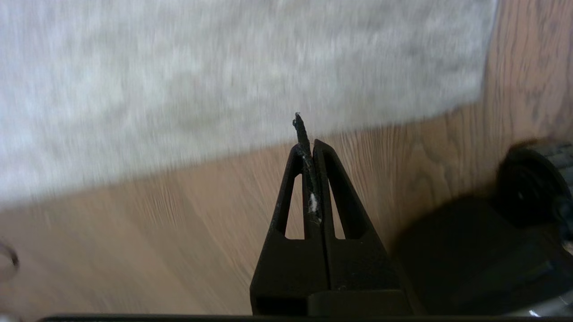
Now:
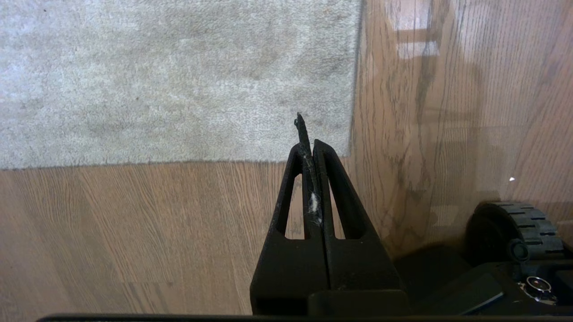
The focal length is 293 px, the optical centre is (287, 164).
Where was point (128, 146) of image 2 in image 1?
[228, 137]
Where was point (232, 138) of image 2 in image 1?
[347, 105]
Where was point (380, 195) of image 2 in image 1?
[508, 134]
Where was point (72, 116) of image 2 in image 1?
[161, 116]
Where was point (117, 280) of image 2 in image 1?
[227, 264]
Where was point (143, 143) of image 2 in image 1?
[244, 130]
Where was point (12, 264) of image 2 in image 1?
[125, 267]
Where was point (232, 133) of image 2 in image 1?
[348, 100]
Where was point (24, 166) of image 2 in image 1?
[118, 177]
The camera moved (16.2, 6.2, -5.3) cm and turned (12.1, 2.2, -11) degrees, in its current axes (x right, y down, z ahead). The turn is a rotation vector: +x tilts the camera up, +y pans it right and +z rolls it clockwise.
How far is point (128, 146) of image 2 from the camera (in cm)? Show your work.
Match in image 1: (228, 137)
Lens distortion: small
Corrected for the turn = (228, 137) rotated by (-12.1, -2.2, 11) degrees = (217, 187)
Shift in x = 217 - 128 = 89 px
Pixels from centre = 217 - 287 = -70 px
Depth = (focal length * move right - pixels from centre * move ahead) / shift = (293 * 16.2 - (-70) * (-5.3)) / 89 = (4746.6 - 371) / 89 = 4375.6 / 89 = 49.2 cm
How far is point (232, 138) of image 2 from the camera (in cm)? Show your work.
Match in image 1: (347, 105)
Lens distortion: small
Corrected for the turn = (347, 105) rotated by (-12.1, -2.2, 11) degrees = (339, 179)
Shift in x = 339 - 232 = 107 px
Pixels from centre = 339 - 287 = 52 px
Depth = (focal length * move right - pixels from centre * move ahead) / shift = (293 * 16.2 - 52 * (-5.3)) / 107 = (4746.6 - (-275.6)) / 107 = 5022.2 / 107 = 46.9 cm
